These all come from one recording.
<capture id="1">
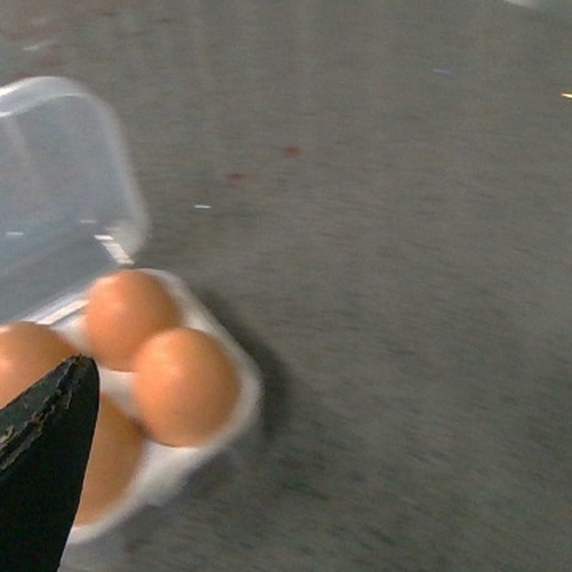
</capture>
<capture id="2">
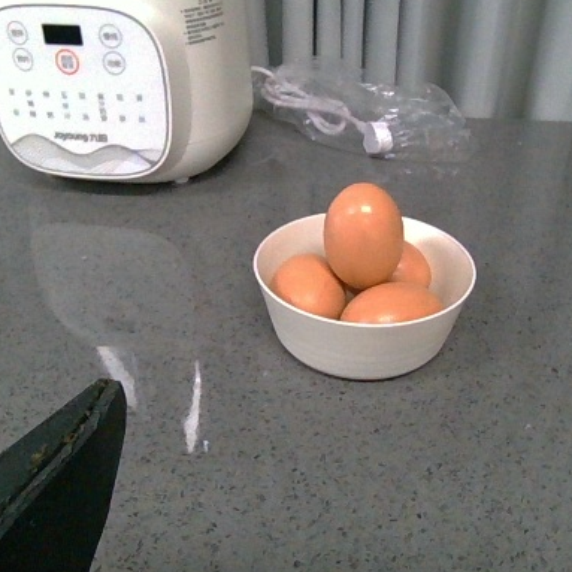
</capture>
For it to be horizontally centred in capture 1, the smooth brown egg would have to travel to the right.
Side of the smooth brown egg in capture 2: right.
